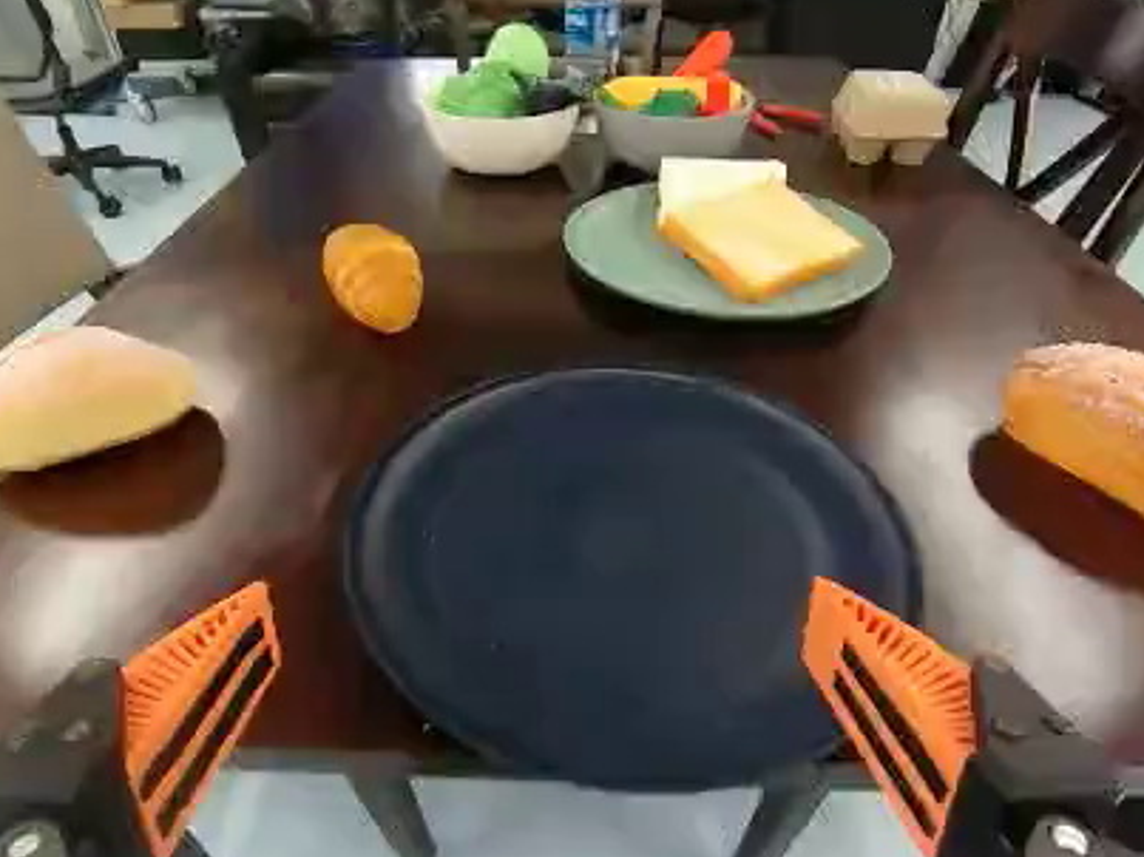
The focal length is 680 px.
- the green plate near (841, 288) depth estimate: 50 centimetres.
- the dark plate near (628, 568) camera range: 31 centimetres.
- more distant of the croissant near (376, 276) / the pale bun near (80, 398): The croissant.
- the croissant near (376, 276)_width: 7 centimetres.
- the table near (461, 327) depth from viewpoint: 48 centimetres.
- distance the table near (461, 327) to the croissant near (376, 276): 7 centimetres.
